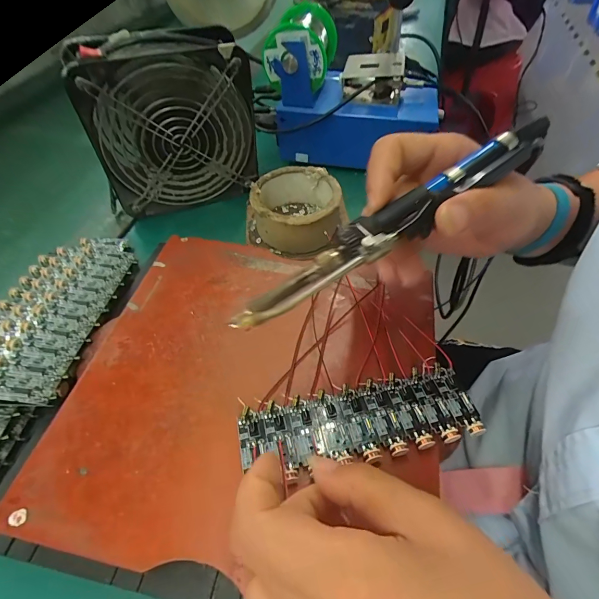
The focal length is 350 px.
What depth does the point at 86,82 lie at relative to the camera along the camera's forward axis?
10.72 inches

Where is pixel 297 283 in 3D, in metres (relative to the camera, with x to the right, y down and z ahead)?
(-0.001, -0.008, 0.181)

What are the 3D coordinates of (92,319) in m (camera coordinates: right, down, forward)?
(-0.158, 0.015, 0.270)

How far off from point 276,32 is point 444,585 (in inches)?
17.21

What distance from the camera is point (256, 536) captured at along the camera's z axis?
12.0cm

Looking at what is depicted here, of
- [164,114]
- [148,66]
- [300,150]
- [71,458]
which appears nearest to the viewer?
[71,458]

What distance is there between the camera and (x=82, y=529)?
7.15 inches

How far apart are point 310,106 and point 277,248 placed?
0.581 feet

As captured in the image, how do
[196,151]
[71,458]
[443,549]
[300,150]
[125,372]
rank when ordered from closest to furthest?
[443,549]
[71,458]
[125,372]
[196,151]
[300,150]

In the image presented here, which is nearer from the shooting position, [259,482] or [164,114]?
[259,482]

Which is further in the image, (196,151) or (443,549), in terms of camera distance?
(196,151)

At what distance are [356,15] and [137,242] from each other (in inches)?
19.06

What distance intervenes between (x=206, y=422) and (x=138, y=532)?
2.43 inches

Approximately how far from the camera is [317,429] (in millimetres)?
208

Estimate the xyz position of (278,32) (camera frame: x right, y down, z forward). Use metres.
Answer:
(-0.021, -0.265, 0.350)

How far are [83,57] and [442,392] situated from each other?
13.70 inches

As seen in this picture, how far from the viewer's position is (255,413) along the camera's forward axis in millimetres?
215

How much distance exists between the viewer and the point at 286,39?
1.172ft

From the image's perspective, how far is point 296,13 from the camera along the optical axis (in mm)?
405

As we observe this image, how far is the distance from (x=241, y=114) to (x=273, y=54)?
77mm

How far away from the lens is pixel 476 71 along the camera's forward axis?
1208 mm

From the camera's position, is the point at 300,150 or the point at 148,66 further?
the point at 300,150

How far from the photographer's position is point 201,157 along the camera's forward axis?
1.168 ft
